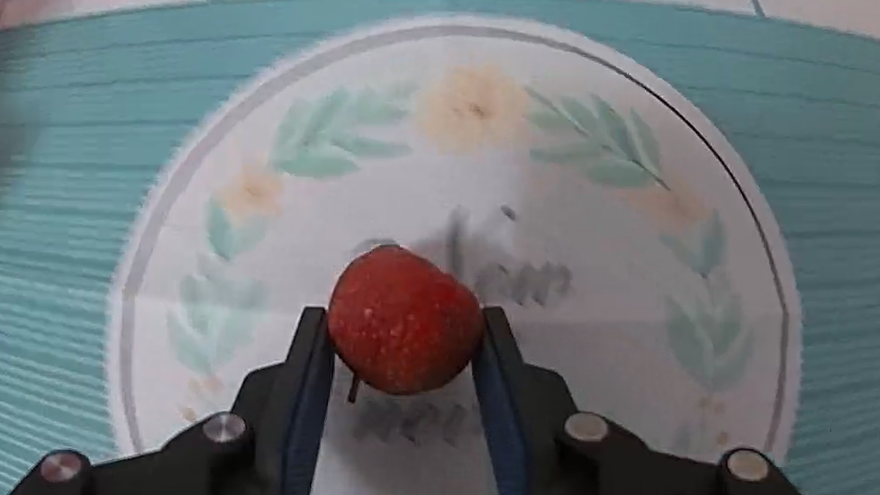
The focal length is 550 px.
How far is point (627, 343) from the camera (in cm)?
13.4
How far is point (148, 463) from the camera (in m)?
0.070
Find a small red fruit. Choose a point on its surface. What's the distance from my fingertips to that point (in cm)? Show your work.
Where the fingertips would meet: at (406, 331), depth ≈ 12.9 cm
Small red fruit: at (407, 325), depth ≈ 10.0 cm
Forward = object depth - fingertip depth = 10.0 - 12.9 = -2.9 cm
Right of the fingertips ≈ 0.0 cm
Down from the fingertips ≈ -0.9 cm
Straight-line distance = √(forward² + right² + down²) = √((-2.9)² + 0.0² + (-0.9)²) = 3.0 cm
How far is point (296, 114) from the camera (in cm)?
16.9
